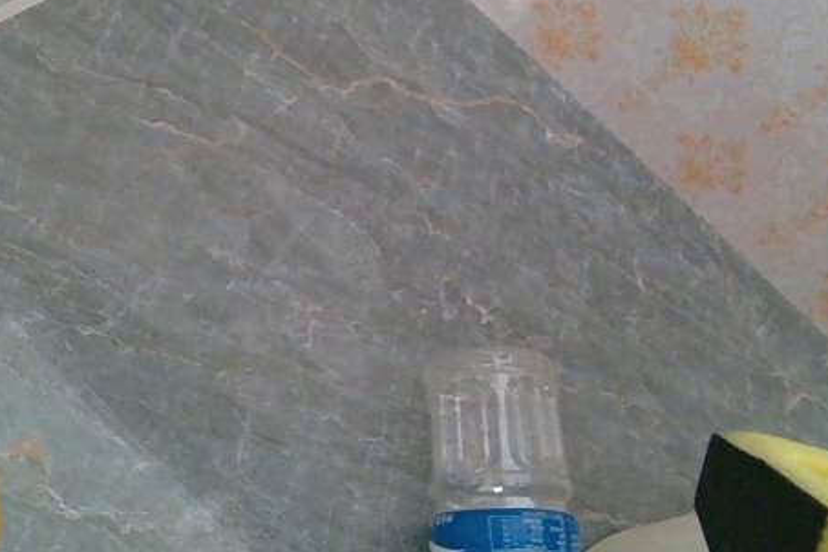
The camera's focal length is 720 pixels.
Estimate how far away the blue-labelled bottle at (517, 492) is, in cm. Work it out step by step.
True size ≈ 5.9 cm
Edges: (435, 502), (571, 487)
Size in the image = sqrt((571 - 435)^2 + (502 - 487)^2) = 137 px
Depth = focal length * true size / size in the image = 720 * 5.9 / 137 = 31.0 cm
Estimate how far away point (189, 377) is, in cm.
32.5
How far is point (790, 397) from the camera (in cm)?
48.9
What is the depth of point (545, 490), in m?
0.30
